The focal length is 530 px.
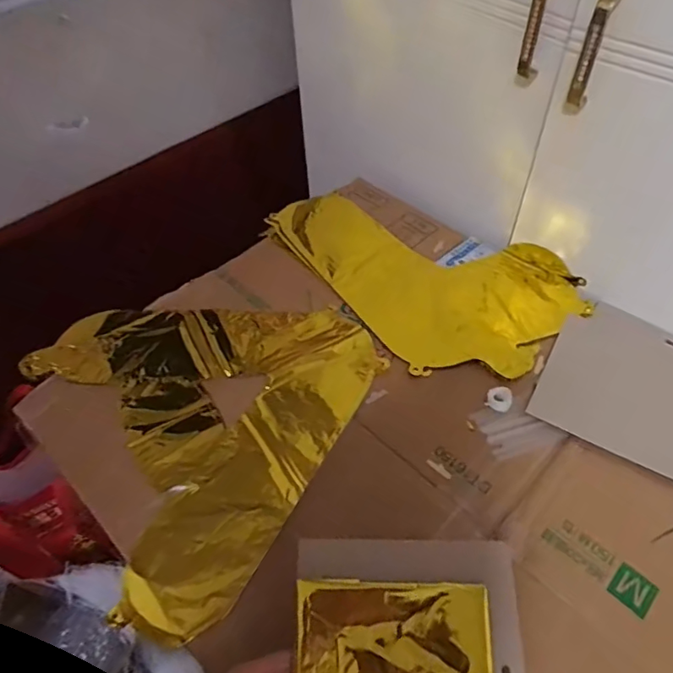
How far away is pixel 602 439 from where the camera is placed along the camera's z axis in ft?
1.799

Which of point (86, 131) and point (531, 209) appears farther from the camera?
point (86, 131)

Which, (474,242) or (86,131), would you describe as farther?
(86,131)

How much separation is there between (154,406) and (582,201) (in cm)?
55.2

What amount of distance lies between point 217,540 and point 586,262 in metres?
0.533

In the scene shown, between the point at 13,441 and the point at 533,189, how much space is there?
3.436 ft

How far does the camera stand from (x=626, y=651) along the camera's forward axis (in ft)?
1.439

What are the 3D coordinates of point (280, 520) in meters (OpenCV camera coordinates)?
(-0.055, 0.178, 0.513)

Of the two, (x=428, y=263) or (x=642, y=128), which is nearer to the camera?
(x=642, y=128)

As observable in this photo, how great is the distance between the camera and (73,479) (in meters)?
0.563

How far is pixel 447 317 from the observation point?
2.161 feet

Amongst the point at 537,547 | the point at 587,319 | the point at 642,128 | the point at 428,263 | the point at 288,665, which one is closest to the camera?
the point at 288,665

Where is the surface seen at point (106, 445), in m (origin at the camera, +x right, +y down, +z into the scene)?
(-0.248, 0.117, 0.570)

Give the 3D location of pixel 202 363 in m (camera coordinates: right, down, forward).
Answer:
(-0.160, 0.032, 0.632)

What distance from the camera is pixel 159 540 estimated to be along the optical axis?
1.651ft

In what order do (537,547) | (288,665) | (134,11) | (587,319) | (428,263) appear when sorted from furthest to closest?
(134,11), (428,263), (587,319), (537,547), (288,665)

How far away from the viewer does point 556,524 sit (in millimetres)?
500

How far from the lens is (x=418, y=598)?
1.298 feet

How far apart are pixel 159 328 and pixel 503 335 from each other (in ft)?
1.422

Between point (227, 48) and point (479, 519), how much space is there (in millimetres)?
963

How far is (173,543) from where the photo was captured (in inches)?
19.65

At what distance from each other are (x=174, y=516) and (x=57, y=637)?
2.030ft

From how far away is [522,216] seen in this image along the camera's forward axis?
2.208 ft
